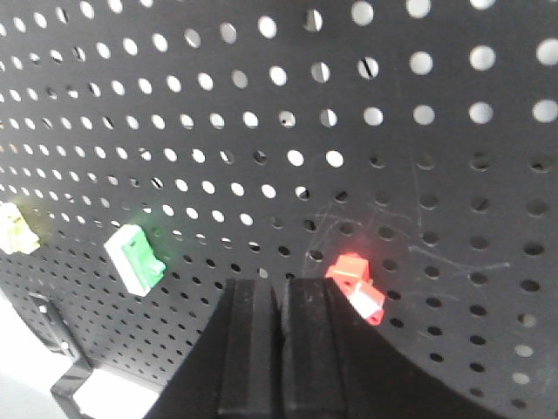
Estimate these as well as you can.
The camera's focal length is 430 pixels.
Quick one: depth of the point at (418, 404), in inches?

2.5 inches

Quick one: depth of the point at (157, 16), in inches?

6.4 inches

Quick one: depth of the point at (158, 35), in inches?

6.6 inches

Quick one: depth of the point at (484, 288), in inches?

6.5 inches

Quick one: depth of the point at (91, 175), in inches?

9.5 inches

